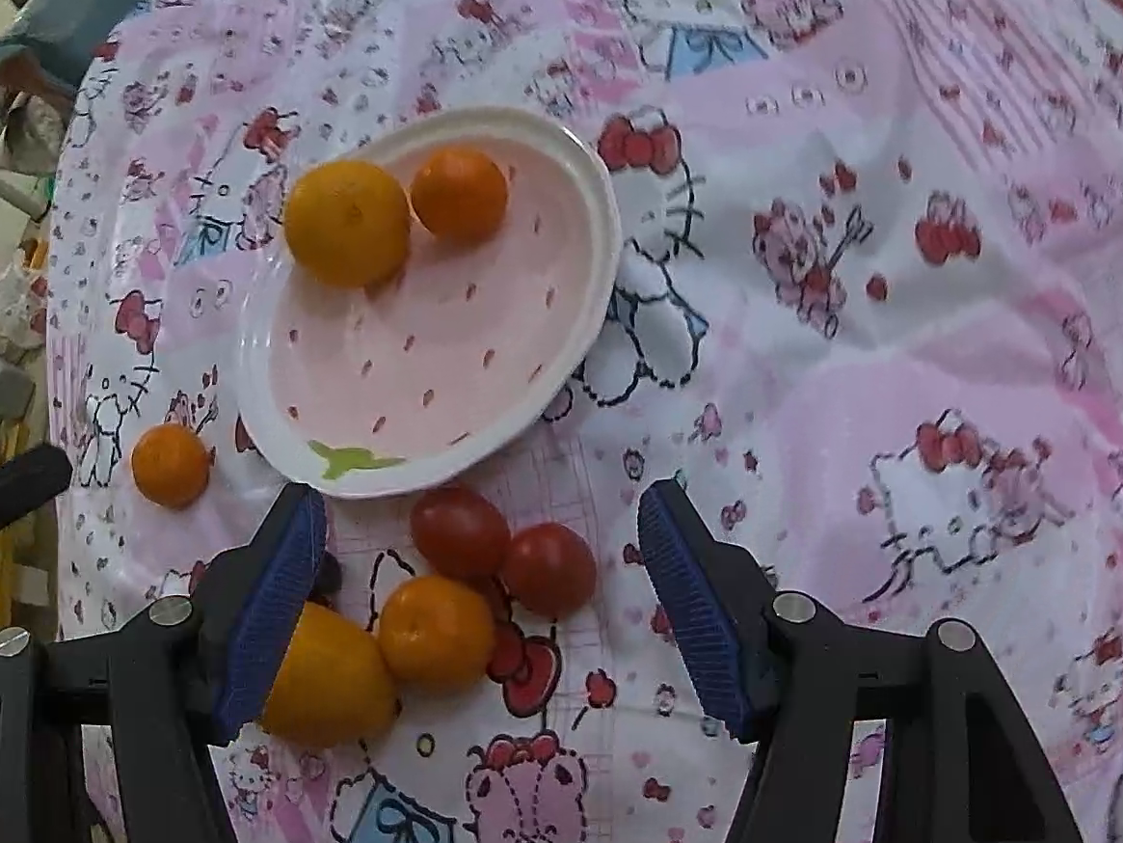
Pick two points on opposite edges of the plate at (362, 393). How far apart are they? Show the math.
Real span ≈ 19.2 cm
Opposite edges: (278, 470), (580, 141)
Apparent span = √((580 - 278)² + (470 - 141)²) = 447 px
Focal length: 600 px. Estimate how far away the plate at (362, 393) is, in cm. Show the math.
Depth = focal length · real span / apparent span = 600 · 19.2 / 447 = 25.8 cm
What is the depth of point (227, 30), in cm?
47.0
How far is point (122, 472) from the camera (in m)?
0.302
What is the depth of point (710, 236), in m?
0.212
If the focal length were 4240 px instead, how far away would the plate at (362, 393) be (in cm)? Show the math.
Depth = focal length · real span / apparent span = 4240 · 19.2 / 447 = 182.1 cm
